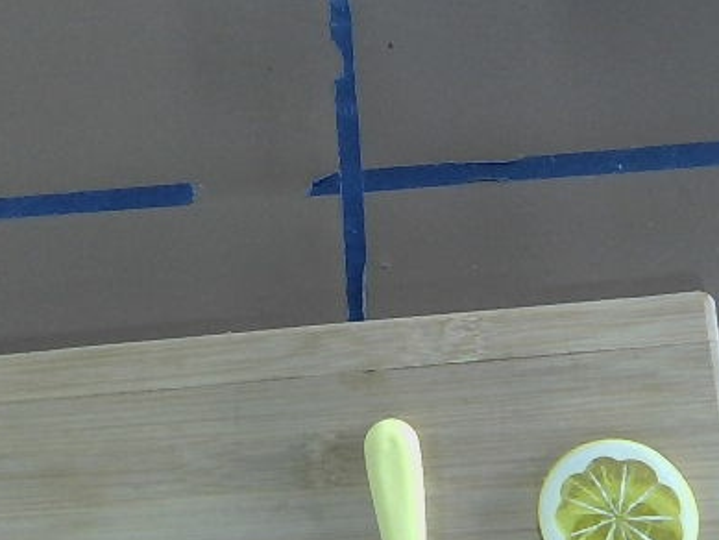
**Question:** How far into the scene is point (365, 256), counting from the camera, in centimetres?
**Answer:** Roughly 37.0 centimetres.

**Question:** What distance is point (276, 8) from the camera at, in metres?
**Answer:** Roughly 0.372 metres.

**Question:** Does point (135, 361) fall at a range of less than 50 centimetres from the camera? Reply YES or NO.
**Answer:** YES

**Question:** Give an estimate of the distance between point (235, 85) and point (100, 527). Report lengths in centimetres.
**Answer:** Straight line: 20.0 centimetres.

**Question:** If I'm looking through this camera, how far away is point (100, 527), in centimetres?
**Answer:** That's 38.3 centimetres.

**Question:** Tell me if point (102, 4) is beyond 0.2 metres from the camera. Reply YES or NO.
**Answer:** YES

